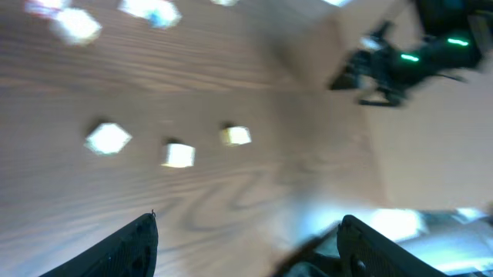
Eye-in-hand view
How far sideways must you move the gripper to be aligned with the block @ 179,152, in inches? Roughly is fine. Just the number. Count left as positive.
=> +4
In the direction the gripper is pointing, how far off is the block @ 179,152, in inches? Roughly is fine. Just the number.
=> 10
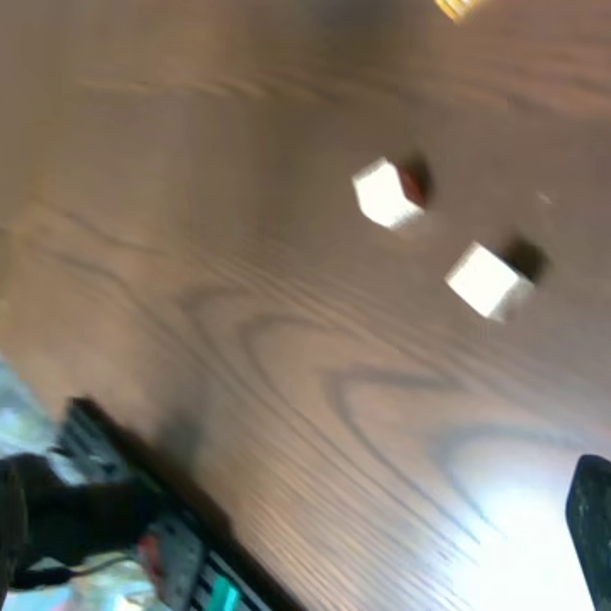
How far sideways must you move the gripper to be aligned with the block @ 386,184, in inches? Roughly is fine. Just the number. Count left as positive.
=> -3
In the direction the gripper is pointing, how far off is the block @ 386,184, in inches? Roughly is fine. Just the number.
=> 12
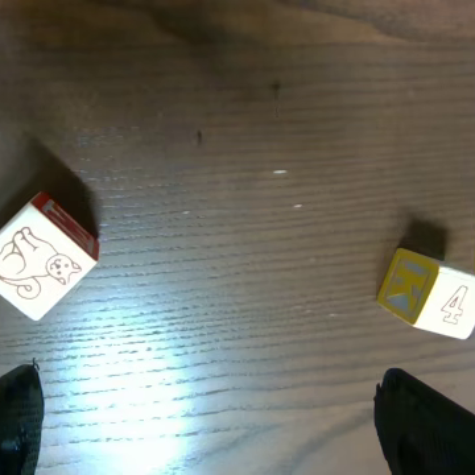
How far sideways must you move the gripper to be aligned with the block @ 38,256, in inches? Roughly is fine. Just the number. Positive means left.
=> +2
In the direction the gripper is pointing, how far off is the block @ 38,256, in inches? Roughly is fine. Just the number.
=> 2
